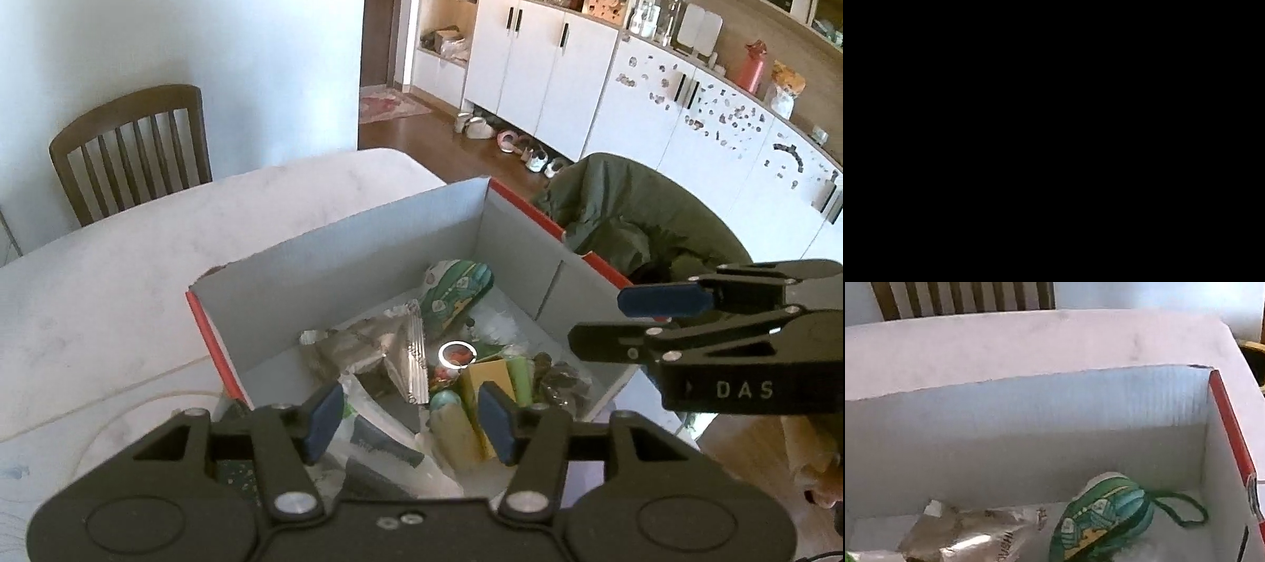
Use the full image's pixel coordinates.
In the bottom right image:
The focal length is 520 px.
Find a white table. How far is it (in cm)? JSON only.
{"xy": [984, 364], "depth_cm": 53.4}
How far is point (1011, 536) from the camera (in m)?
0.33
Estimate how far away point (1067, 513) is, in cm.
32.2
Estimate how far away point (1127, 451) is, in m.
0.34
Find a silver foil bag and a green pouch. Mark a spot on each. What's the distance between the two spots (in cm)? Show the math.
Silver foil bag: at (976, 544), depth ≈ 31.4 cm
Green pouch: at (1102, 520), depth ≈ 29.7 cm
Offset in the image plane ≈ 7.7 cm
Depth offset = 31.4 - 29.7 = 1.7 cm
Distance = √(offset in the image plane² + depth offset²) = √(7.7² + 1.7²) = 7.9 cm
